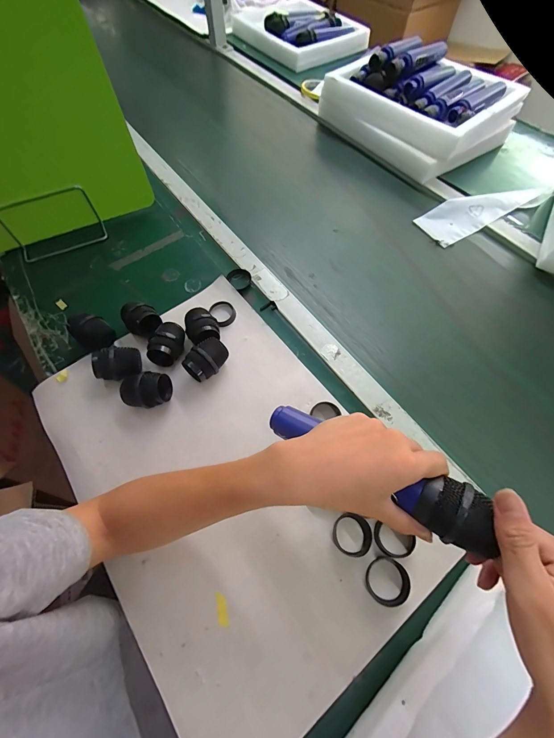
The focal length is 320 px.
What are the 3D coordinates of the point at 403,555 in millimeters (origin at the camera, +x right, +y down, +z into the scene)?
(140, 206, 349)

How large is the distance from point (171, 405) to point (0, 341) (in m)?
1.50

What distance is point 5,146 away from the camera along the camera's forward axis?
0.41 metres

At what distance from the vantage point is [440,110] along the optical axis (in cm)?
66.5

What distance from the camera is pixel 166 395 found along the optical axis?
43.2cm

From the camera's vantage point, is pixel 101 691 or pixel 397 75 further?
pixel 397 75

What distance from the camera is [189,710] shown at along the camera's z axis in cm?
29.9

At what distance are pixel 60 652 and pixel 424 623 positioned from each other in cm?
34.7

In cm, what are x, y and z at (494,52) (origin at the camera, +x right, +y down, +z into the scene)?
(126.7, -184.4, 184.0)

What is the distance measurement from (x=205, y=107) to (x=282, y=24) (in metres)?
0.36

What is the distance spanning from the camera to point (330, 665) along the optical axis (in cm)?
31.3

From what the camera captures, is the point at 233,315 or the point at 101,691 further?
the point at 233,315

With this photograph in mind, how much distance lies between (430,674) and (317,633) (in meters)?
0.10

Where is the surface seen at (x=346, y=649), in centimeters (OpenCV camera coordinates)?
(7.0, 28.3, 31.8)

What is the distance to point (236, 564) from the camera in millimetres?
359

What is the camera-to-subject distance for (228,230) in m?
0.61

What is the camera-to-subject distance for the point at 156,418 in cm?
43.7

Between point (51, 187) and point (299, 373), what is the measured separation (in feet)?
1.70

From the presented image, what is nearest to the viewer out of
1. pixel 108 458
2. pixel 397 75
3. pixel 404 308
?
pixel 108 458

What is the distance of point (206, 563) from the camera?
0.36 metres

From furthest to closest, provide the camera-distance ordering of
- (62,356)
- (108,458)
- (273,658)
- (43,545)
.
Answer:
(62,356) > (108,458) > (273,658) > (43,545)

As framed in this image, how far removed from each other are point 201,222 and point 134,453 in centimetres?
45.0

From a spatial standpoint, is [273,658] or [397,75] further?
[397,75]
